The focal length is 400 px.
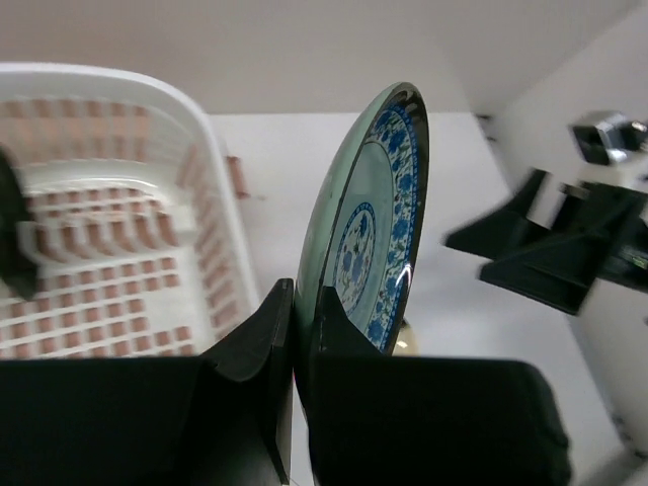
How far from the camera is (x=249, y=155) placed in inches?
23.50

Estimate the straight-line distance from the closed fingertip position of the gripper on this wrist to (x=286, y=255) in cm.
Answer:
41.7

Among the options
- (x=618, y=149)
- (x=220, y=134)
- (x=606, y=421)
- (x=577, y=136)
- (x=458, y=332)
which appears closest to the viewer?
(x=618, y=149)

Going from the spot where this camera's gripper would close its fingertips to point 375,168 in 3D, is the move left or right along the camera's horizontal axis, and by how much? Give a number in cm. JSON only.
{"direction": "right", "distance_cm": 2.9}

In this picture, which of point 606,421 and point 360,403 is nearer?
point 360,403

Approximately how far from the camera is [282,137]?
24.87 inches

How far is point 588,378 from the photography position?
72.3 centimetres

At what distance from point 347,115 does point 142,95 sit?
39.0 centimetres

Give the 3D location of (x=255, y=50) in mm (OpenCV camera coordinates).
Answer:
(-86, -248, 499)

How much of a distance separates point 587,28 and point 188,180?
719 millimetres

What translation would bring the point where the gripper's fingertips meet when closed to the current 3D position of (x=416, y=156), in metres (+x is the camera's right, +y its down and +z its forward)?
(0.053, -0.063, 0.053)

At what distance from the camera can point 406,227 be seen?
22.3 cm

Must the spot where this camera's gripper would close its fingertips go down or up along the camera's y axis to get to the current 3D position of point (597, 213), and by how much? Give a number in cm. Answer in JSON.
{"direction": "up", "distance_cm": 4.2}

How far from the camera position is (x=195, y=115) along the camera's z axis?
0.395m

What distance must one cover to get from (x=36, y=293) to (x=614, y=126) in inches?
22.44

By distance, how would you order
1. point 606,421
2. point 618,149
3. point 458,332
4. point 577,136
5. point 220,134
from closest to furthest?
point 618,149 < point 577,136 < point 220,134 < point 458,332 < point 606,421

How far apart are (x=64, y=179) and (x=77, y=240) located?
0.100 m

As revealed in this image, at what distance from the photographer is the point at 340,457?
0.097ft

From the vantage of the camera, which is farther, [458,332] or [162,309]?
[458,332]

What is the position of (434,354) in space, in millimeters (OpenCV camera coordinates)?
(169, 165, 605)

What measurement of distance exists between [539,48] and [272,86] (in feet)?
1.589

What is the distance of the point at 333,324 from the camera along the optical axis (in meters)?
0.100

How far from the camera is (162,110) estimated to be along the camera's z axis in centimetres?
40.9

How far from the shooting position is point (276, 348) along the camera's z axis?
3.33 inches

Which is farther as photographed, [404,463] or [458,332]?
[458,332]

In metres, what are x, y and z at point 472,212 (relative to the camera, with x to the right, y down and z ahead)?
(0.279, -0.065, 0.747)

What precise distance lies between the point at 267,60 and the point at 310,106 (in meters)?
0.143
